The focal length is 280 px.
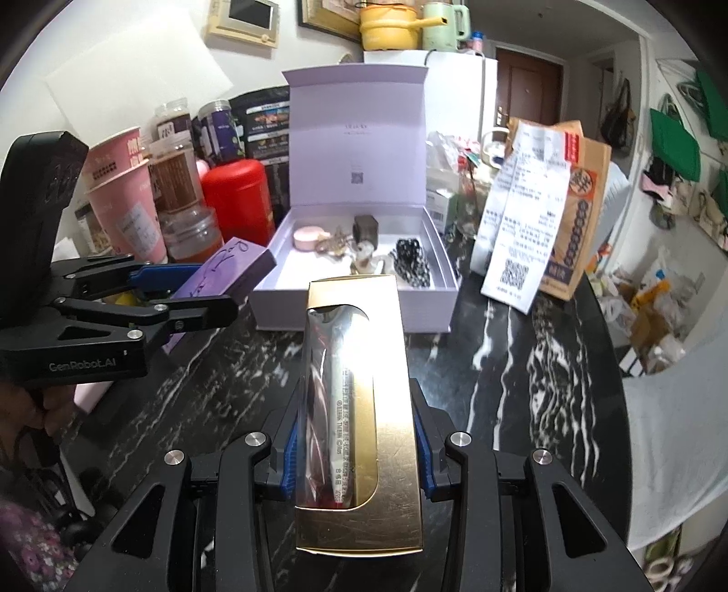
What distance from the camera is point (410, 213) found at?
43.2 centimetres

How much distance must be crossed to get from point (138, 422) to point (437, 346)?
1.111 ft

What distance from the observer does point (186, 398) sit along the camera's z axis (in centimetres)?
24.2

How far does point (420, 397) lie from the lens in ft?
0.32

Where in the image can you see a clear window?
[360,410]

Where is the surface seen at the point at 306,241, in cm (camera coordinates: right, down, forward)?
(-8.0, -10.6, 41.5)

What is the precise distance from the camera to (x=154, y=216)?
0.25 metres

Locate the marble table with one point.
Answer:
(523, 355)

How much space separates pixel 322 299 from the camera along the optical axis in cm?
10.8

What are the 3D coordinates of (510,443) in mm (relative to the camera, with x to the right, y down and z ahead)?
(135, 117, 202)

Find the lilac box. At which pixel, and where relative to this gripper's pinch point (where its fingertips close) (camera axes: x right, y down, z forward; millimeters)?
(356, 307), offset (-2, -38, -24)

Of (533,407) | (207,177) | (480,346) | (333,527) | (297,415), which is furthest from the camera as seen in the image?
(207,177)

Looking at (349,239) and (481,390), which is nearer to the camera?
(481,390)

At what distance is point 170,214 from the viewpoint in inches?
11.55

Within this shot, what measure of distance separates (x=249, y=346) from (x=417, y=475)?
262 mm

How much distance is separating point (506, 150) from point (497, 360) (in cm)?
29.3

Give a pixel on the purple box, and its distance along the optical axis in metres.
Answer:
[228,273], 0.155 metres

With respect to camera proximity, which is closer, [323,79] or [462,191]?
[323,79]

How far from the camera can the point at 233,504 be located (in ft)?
0.17

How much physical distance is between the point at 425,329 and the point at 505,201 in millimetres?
202

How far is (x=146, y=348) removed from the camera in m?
0.09
